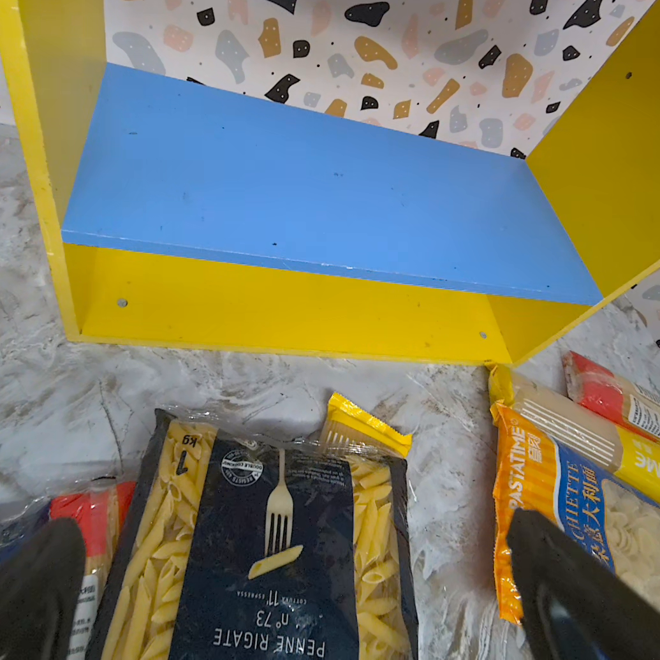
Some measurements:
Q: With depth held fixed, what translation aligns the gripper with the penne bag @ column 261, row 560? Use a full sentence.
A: In its own frame, the gripper should go toward the penne bag @ column 261, row 560 by 2.1 centimeters to the left and 17.5 centimeters down.
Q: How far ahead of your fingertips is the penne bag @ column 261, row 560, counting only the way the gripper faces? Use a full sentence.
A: In the gripper's forward direction, the gap from the tips to the penne bag @ column 261, row 560 measures 11.5 centimeters.
